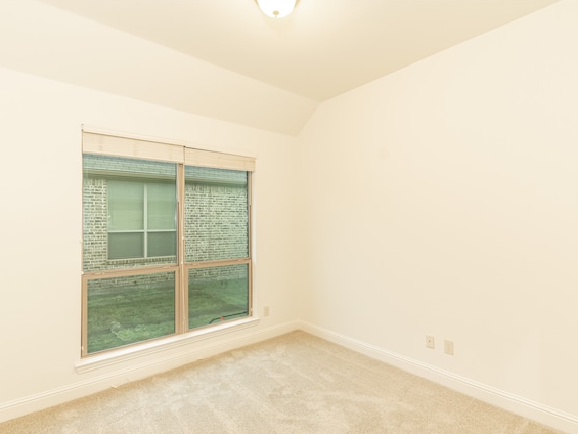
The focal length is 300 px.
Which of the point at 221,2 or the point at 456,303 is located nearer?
the point at 221,2

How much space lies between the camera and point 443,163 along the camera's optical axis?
2.53m

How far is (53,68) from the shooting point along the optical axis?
2.35 meters

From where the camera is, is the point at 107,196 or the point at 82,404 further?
the point at 107,196

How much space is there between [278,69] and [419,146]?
1.48 meters

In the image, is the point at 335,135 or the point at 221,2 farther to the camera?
the point at 335,135

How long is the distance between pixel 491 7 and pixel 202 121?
2587 mm

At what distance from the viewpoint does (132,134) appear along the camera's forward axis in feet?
9.02

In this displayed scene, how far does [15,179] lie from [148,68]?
1305 mm

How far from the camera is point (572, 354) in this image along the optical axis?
1902 millimetres

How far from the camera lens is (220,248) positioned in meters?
3.51

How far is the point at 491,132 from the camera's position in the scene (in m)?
2.25

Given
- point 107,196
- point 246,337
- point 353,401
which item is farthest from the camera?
point 246,337

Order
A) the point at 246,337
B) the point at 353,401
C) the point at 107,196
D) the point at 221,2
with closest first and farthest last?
the point at 221,2
the point at 353,401
the point at 107,196
the point at 246,337

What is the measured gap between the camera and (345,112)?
3.37 m

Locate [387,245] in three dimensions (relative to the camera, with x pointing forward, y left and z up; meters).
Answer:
(2.96, -0.97, -0.28)

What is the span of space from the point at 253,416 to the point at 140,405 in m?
0.88

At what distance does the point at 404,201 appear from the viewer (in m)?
2.81

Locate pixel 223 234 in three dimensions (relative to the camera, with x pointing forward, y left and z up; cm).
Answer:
(355, 75, -21)

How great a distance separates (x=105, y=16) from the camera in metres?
2.11

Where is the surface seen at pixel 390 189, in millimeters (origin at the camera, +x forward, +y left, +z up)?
(2928, -992, 265)

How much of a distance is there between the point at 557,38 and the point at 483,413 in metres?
2.62

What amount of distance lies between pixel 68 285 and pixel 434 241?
3.04m
